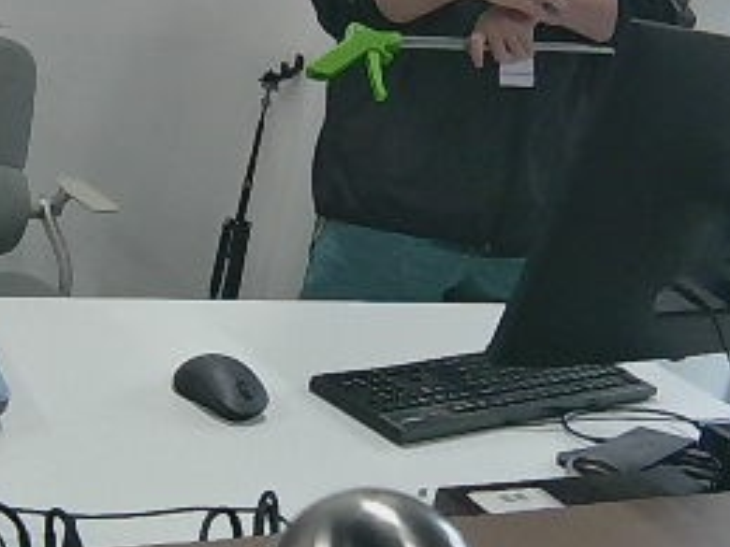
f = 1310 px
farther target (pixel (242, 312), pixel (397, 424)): pixel (242, 312)
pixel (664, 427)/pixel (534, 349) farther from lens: pixel (664, 427)
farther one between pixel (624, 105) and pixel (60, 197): pixel (60, 197)
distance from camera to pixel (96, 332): 5 feet
